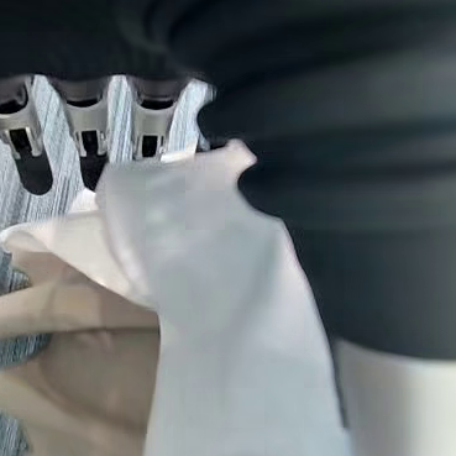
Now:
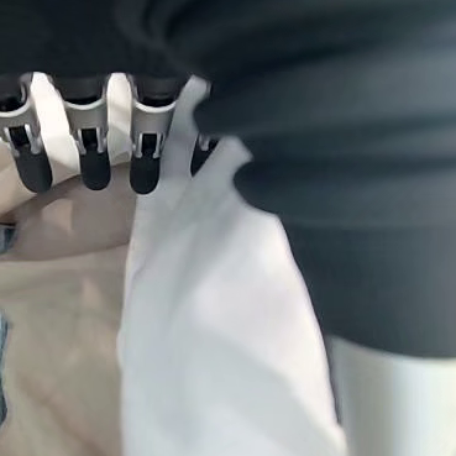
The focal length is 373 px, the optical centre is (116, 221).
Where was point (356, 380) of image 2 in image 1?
on the gripper
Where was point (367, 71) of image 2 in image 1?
on the gripper
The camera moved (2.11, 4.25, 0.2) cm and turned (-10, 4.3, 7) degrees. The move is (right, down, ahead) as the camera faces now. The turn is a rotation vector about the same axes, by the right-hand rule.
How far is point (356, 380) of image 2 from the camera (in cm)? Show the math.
Same point in image 1: it moves with the camera, so can't triangulate
Depth by eye ≈ 7.0 cm
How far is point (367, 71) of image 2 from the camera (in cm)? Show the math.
Same point in image 1: it moves with the camera, so can't triangulate
Depth by eye ≈ 4.7 cm
